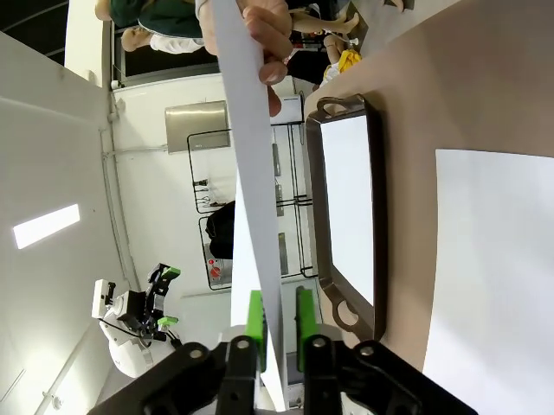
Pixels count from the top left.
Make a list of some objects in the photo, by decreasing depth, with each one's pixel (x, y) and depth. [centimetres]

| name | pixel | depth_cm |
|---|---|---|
| stainless steel panel | [280, 209] | 436.0 |
| black wire rack | [203, 205] | 415.2 |
| black bag | [219, 227] | 405.6 |
| stainless steel panel | [181, 122] | 386.4 |
| yellow cloth | [350, 57] | 193.1 |
| rectangular ceiling light | [26, 233] | 183.5 |
| brown serving tray | [351, 312] | 57.2 |
| white paper sheet | [345, 145] | 49.5 |
| white paper sheet | [491, 339] | 22.1 |

